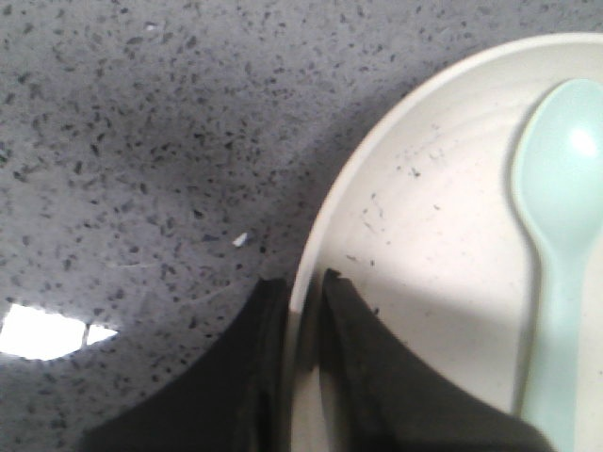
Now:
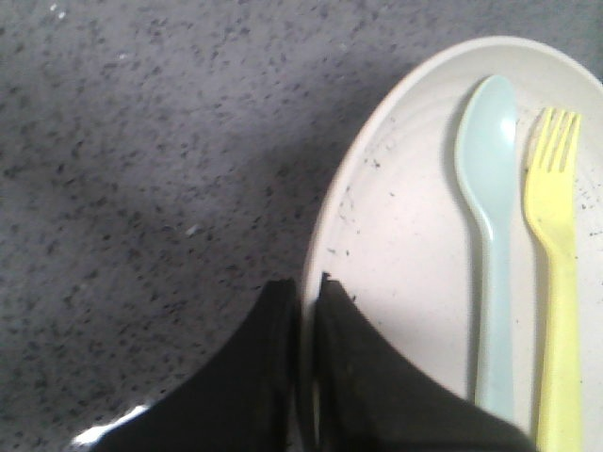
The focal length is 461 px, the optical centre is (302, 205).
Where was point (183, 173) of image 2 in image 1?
[227, 168]
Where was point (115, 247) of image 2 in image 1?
[143, 262]
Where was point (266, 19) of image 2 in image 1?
out of view
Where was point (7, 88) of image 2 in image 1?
[16, 73]
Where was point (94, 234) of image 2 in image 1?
[118, 247]
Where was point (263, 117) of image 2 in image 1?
[334, 88]
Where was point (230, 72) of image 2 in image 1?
[290, 32]
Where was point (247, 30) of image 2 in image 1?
out of view
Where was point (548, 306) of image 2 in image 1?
out of view
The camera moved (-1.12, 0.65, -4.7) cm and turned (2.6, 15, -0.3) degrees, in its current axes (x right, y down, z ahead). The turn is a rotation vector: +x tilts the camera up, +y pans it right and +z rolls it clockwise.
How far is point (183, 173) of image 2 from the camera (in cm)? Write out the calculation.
Same point in image 1: (227, 168)
Lens distortion: small
With the camera's turn undone = (227, 168) rotated by (-2.6, -15, 0.3) degrees = (95, 186)
Shift in x = 95 - 183 = -88 px
Pixels from centre = 95 - 302 = -207 px
Depth = (focal length * move right - pixels from centre * move ahead) / shift = (461 * (-1.12) - (-207) * (-4.7)) / (-88) = (-516.32 - 972.9) / (-88) = -1489.22 / (-88) = 16.9 cm
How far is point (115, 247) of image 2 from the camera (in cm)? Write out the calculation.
Same point in image 1: (143, 262)
Lens distortion: small
With the camera's turn undone = (143, 262) rotated by (-2.6, -15, 0.3) degrees = (-12, 292)
Shift in x = -12 - 115 = -127 px
Pixels from centre = -12 - 302 = -314 px
Depth = (focal length * move right - pixels from centre * move ahead) / shift = (461 * (-1.12) - (-314) * (-4.7)) / (-127) = (-516.32 - 1475.8) / (-127) = -1992.12 / (-127) = 15.7 cm
